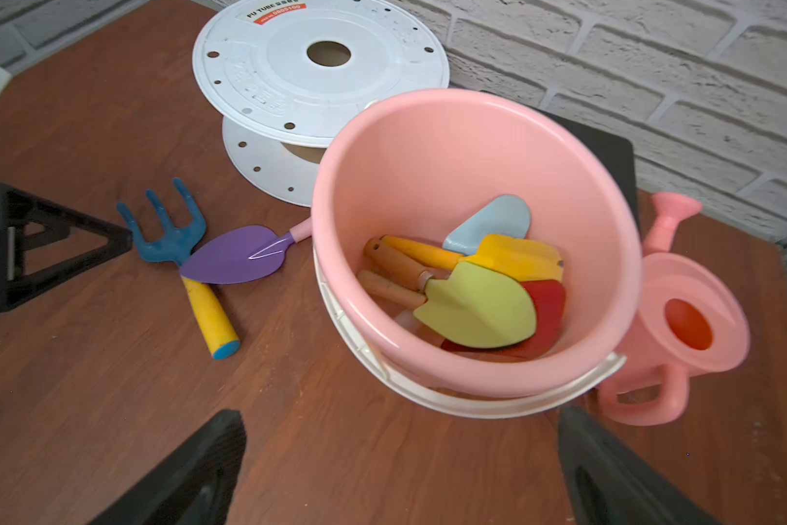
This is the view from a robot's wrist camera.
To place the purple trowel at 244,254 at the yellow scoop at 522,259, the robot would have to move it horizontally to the right in the image.
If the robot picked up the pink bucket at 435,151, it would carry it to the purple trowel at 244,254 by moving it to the left in the frame.
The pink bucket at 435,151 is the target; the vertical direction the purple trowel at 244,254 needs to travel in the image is up.
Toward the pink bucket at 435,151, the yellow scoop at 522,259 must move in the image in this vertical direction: up.
